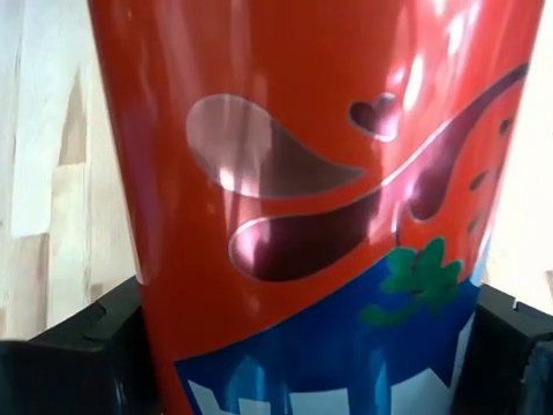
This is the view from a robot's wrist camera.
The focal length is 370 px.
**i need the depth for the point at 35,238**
Looks like 0.368m.

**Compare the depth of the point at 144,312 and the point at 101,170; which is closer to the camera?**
The point at 144,312 is closest.

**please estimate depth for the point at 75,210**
I'd estimate 0.371m.

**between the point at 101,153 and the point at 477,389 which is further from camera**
The point at 101,153 sits farther back.

